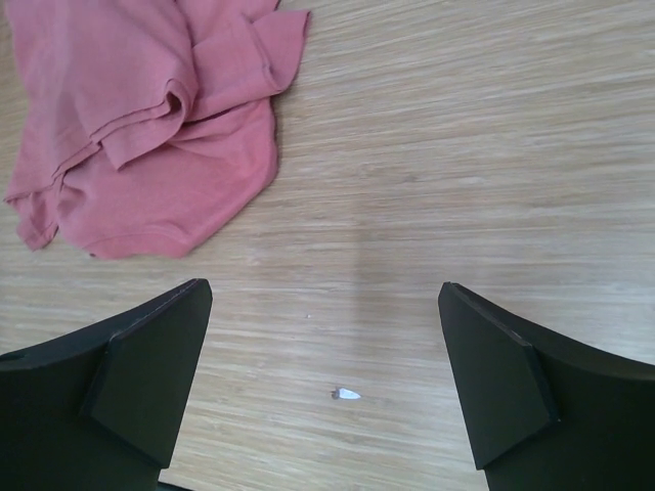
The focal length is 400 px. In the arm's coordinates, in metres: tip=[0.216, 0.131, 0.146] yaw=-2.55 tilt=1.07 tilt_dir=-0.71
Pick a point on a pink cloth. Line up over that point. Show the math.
Pink cloth: at (148, 143)
Where the gripper would land: (409, 296)
Gap right in the image ≈ -0.192 m
Gap up in the image ≈ 0.118 m
Image right, in the arm's axes = (cos(yaw), sin(yaw)) = (cos(-2.55), sin(-2.55)) = (-0.830, -0.558)
Image up, in the arm's axes = (-sin(yaw), cos(yaw)) = (0.558, -0.830)
Move = gap right · image right + gap up · image up = -0.192 · (-0.830, -0.558) + 0.118 · (0.558, -0.830) = (0.225, 0.009) m
Target = tip + move = (0.216, 0.131) + (0.225, 0.009) = (0.441, 0.140) m
Distance to move = √(0.225² + 0.009²) = 0.225 m
Lined up to begin with (within 0.02 m)? 0.225 ≥ 0.02, so no
